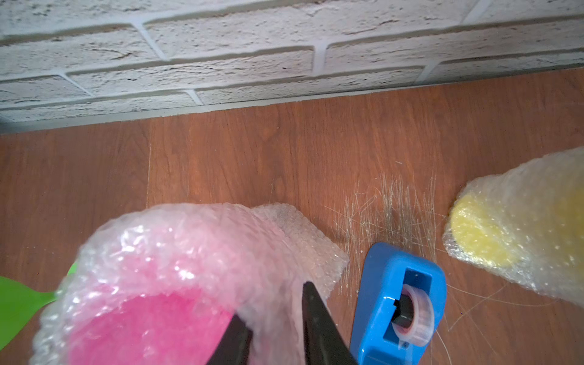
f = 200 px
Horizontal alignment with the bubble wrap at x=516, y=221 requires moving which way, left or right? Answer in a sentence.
It's right for the bubble wrap at x=516, y=221.
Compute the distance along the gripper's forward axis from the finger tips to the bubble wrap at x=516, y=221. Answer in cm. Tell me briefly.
Approx. 6.6 cm.
